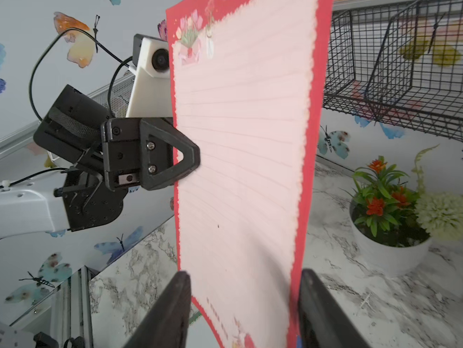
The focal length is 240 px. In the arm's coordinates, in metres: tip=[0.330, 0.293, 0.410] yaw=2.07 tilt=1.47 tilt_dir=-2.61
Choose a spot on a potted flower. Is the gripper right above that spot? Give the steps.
Potted flower: at (399, 216)
Going straight down, the gripper lands at: (265, 338)
Error right in the picture ≈ 0.185 m
Error up in the picture ≈ 0.206 m
Picture right, in the arm's axes = (cos(yaw), sin(yaw)) = (cos(2.07), sin(2.07)) = (-0.479, 0.878)
Picture up, in the arm's axes = (-sin(yaw), cos(yaw)) = (-0.878, -0.479)
Move = error right × picture right + error up × picture up = 0.185 × (-0.479, 0.878) + 0.206 × (-0.878, -0.479) = (-0.269, 0.064) m
Goal = tip + move = (0.330, 0.293) + (-0.269, 0.064) = (0.061, 0.357) m
Length of the move = √((-0.269)² + 0.064²) = 0.277 m
Lined up (within 0.02 m)? 0.277 ≥ 0.02, so no
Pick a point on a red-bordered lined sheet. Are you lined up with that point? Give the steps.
Red-bordered lined sheet: at (248, 31)
Going straight down, the gripper lands at: (265, 338)
Error right in the picture ≈ 0.027 m, ignoring height (the point only appears left of the landing spot because of the viewpoint)
Error up in the picture ≈ 0.080 m
Picture right, in the arm's axes = (cos(yaw), sin(yaw)) = (cos(2.07), sin(2.07)) = (-0.479, 0.878)
Picture up, in the arm's axes = (-sin(yaw), cos(yaw)) = (-0.878, -0.479)
Move = error right × picture right + error up × picture up = 0.027 × (-0.479, 0.878) + 0.080 × (-0.878, -0.479) = (-0.083, -0.015) m
Goal = tip + move = (0.330, 0.293) + (-0.083, -0.015) = (0.247, 0.278) m
Length of the move = √((-0.083)² + (-0.015)²) = 0.084 m
Lined up (within 0.02 m)? 0.084 ≥ 0.02, so no
